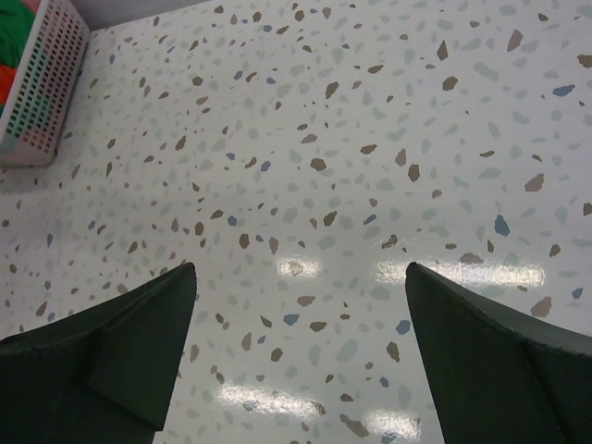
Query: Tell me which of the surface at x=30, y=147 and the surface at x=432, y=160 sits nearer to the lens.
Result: The surface at x=432, y=160
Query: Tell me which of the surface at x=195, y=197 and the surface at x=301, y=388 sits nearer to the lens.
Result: The surface at x=301, y=388
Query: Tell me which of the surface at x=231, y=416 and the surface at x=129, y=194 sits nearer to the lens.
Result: The surface at x=231, y=416
